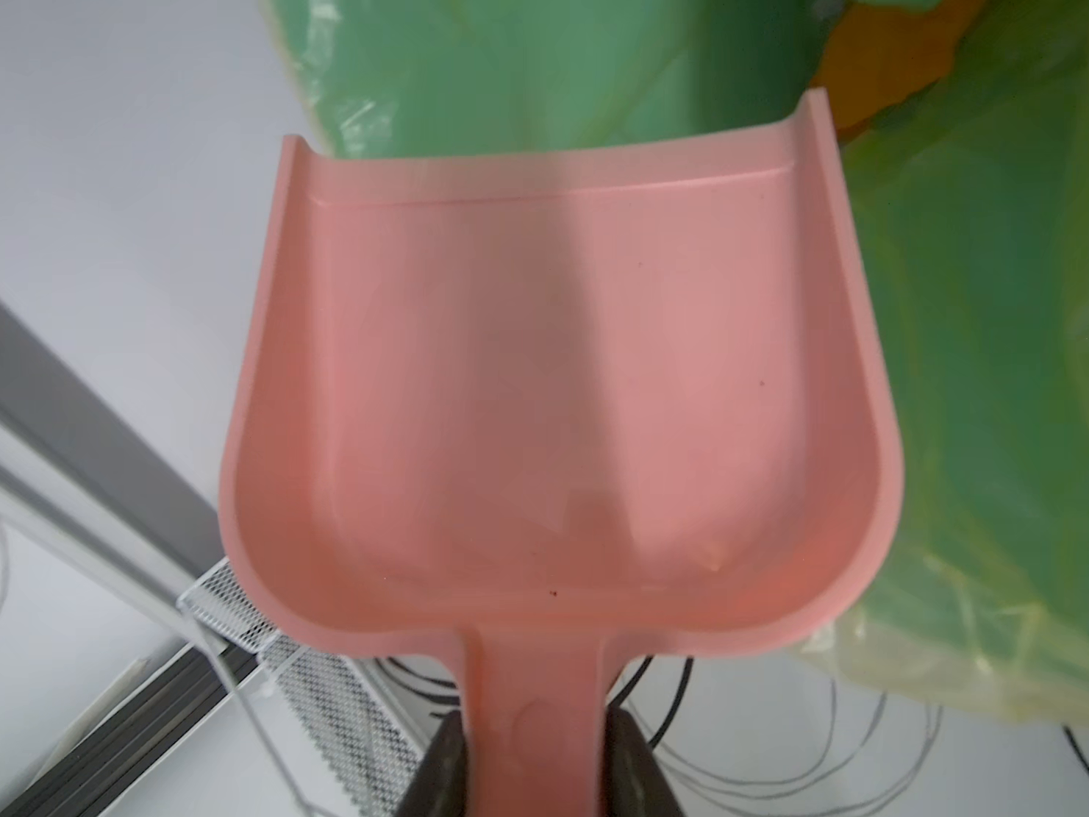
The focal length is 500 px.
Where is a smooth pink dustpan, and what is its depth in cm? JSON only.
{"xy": [563, 454], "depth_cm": 12.7}
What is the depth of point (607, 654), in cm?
8.5
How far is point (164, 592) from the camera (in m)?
0.30
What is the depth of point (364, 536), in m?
0.13
